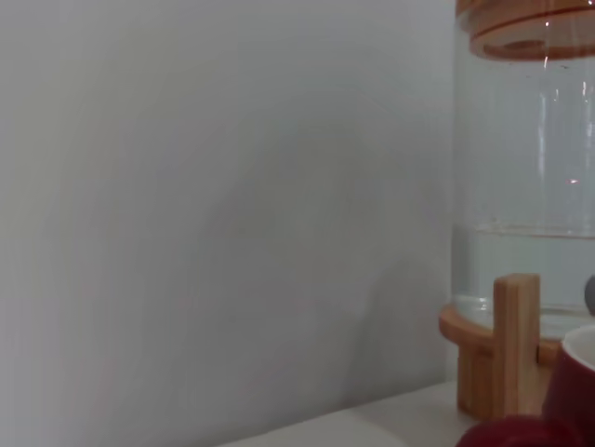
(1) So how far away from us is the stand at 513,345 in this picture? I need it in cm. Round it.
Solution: Approximately 30 cm
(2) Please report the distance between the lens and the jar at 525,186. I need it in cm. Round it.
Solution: Approximately 35 cm
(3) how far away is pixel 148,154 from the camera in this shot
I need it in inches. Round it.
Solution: Approximately 15 in
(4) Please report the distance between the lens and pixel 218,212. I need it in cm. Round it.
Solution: Approximately 41 cm
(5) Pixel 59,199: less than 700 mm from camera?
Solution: Yes
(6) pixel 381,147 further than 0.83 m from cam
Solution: No
